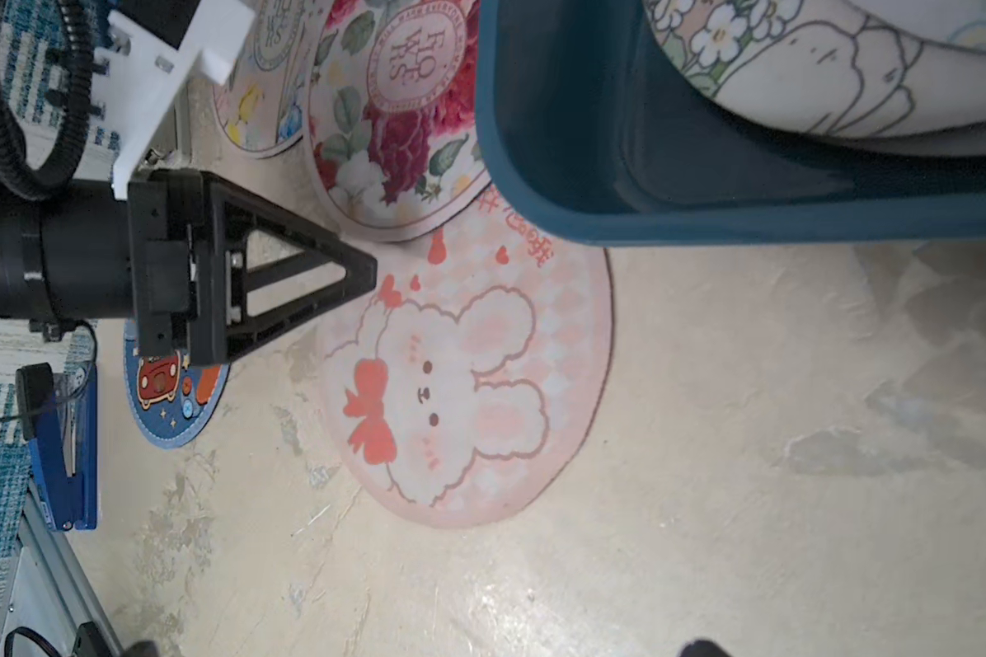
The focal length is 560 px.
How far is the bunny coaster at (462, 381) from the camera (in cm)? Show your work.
Real size ≈ 13.3 cm
Edge pixels: (401, 261), (559, 472)
Size in the image = √((559 − 401)² + (472 − 261)²) = 264 px
Depth = focal length × real size / size in the image = 560 × 13.3 / 264 = 28.2 cm
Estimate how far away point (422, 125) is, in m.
0.297
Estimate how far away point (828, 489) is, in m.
0.177
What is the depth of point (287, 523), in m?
0.348
